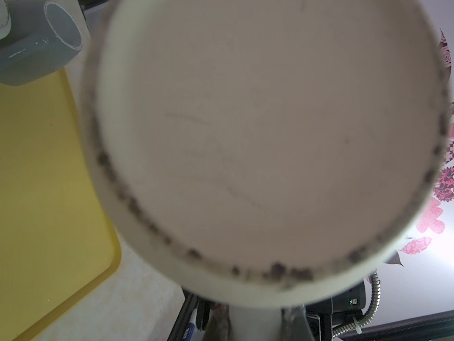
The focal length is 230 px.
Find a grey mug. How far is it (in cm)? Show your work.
Location: (43, 42)
Edge pixels: (0, 82), (59, 5)
Size in the image = √((59 − 0)² + (82 − 5)²) = 97 px
Physical size ≈ 11.7 cm
Depth = focal length × physical size ÷ size in the image = 230 × 11.7 ÷ 97 = 27.7 cm
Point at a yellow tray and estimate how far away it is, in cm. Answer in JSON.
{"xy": [22, 248], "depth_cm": 26.7}
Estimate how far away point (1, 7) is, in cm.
23.2
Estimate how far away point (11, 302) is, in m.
0.245
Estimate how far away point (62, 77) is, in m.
0.382
